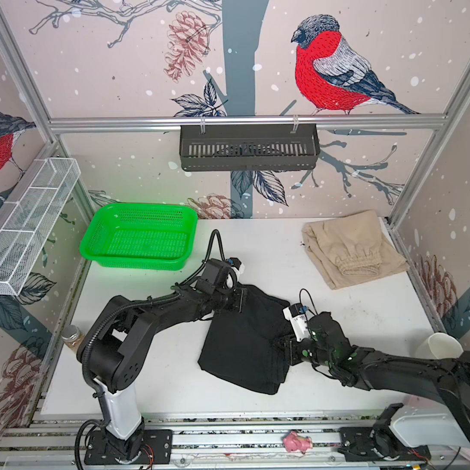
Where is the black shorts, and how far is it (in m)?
(247, 348), 0.879 m
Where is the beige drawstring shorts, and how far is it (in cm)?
(347, 249), 107.7 cm
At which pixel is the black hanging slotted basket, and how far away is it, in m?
(220, 147), 1.074 m
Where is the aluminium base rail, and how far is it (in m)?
(40, 452), 0.749 m
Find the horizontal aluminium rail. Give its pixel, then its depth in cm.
(356, 122), 92.2 cm
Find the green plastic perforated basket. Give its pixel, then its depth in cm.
(134, 236), 119.0 cm
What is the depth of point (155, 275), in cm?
108.1
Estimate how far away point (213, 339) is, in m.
0.904
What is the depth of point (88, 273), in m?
1.076
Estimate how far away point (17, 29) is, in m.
0.777
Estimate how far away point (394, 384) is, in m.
0.564
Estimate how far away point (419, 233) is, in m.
1.115
